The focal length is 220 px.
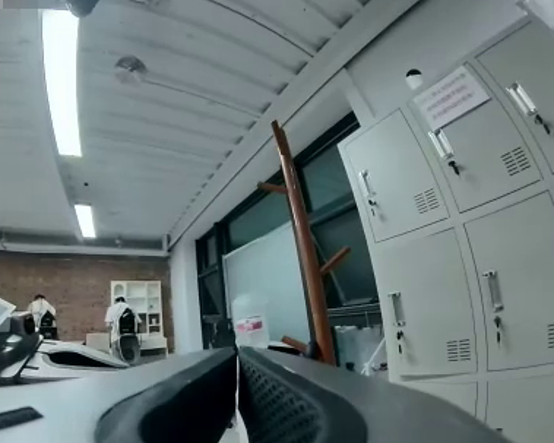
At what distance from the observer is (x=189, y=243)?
4.004 metres

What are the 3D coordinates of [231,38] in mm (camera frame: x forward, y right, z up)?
(1289, -264, 1280)

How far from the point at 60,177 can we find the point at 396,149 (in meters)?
2.922

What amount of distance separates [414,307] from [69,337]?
505.7 centimetres

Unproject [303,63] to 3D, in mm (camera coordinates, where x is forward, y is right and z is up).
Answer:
(1603, 245, 1261)

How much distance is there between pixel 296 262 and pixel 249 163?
3.641ft

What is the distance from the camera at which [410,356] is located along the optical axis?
59.6 cm

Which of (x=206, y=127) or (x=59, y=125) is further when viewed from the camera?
(x=206, y=127)

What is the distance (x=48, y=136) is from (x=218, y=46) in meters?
1.669

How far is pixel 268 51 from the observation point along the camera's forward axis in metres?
1.450

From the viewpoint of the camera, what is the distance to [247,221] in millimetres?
2960

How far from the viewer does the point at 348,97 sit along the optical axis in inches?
56.13

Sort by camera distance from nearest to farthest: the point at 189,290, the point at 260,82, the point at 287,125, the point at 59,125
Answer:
the point at 59,125
the point at 260,82
the point at 287,125
the point at 189,290

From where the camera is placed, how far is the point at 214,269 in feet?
11.278

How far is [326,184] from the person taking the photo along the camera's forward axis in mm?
2074

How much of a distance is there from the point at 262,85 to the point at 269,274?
187.2 cm

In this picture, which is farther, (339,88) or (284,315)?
(284,315)

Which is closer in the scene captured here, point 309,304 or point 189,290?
point 309,304

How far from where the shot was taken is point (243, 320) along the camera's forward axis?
1.554 m

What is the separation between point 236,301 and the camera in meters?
1.665

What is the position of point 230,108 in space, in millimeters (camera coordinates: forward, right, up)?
(1866, -395, 1027)

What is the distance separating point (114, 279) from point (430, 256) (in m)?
4.802

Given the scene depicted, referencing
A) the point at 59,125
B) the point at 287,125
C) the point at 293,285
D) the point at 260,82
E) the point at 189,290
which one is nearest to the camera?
the point at 59,125
